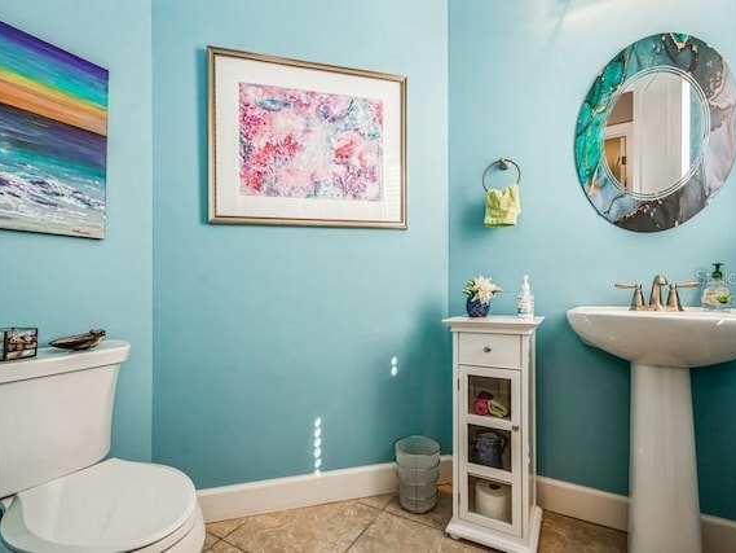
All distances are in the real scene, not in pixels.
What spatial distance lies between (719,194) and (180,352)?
2114 mm

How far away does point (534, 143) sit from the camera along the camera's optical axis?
5.73 ft

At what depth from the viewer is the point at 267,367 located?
5.54 feet

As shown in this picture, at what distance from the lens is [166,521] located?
2.93ft

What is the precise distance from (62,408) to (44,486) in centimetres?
20

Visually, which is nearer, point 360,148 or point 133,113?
point 133,113

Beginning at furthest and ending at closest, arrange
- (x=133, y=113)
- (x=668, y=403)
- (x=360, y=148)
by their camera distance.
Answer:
1. (x=360, y=148)
2. (x=133, y=113)
3. (x=668, y=403)

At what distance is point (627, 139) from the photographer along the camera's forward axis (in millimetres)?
1571

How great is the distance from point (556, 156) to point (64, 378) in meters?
1.95

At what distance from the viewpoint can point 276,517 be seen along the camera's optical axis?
1.64 metres

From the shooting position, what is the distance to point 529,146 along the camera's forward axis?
176 centimetres

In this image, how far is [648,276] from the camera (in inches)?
59.7

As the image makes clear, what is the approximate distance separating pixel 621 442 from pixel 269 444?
4.75 feet

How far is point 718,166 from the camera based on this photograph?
141 cm

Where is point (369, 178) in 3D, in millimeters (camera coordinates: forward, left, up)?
(1804, -7, 451)

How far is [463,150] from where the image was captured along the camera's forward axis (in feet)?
6.26

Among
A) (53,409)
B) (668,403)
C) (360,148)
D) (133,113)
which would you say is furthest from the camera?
(360,148)

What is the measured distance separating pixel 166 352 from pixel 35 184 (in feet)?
2.37

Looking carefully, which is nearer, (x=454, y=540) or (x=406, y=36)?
(x=454, y=540)

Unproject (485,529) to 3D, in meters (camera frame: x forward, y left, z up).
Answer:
(1.47, -0.44, -0.94)

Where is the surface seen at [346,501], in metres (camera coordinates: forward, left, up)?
(1.76, 0.10, -1.00)

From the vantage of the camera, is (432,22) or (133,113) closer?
(133,113)

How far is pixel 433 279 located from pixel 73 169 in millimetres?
1492
